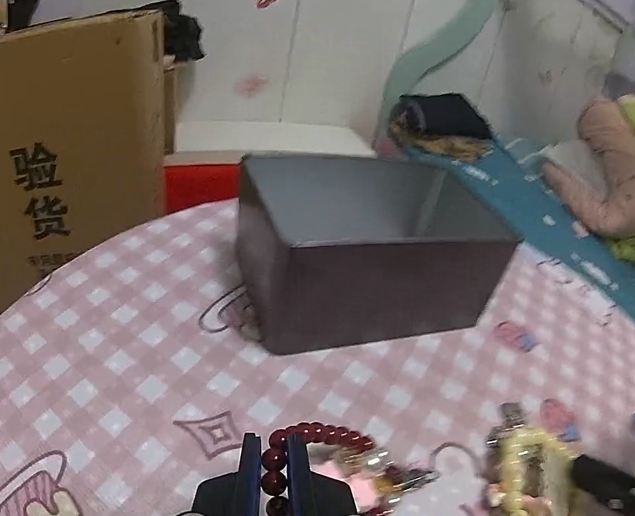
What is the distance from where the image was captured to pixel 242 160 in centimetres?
23.1

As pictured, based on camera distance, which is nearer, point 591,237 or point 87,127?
point 87,127

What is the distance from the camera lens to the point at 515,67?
1508mm

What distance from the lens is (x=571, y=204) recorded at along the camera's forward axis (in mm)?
1310

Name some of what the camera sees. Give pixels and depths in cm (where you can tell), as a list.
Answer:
- red bead bracelet (329, 432)
- cardboard box (54, 160): 67.1 cm
- open grey box (381, 289): 19.9 cm

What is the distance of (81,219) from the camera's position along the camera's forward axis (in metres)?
0.76

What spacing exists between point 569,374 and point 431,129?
1.23 meters

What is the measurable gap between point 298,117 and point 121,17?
3.242 feet

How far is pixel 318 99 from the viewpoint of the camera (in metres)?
1.48

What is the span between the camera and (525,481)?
159 mm

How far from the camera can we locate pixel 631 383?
0.789 feet

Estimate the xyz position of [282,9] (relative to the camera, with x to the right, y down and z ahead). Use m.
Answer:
(-0.093, -0.871, 1.241)

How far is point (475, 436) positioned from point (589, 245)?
4.140 ft

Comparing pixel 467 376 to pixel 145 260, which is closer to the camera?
pixel 467 376

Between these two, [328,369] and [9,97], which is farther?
[9,97]

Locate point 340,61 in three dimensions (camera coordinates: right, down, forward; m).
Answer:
(0.096, -0.730, 1.407)

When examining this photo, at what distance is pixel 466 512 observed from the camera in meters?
0.15

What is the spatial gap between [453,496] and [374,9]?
153.8 cm
